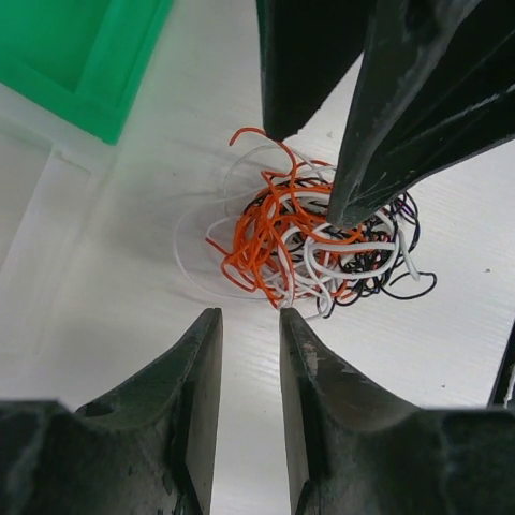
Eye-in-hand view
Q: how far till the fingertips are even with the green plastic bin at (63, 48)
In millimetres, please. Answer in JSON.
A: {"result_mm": 160}
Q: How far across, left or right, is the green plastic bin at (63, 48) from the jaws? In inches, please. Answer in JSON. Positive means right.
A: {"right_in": -4}
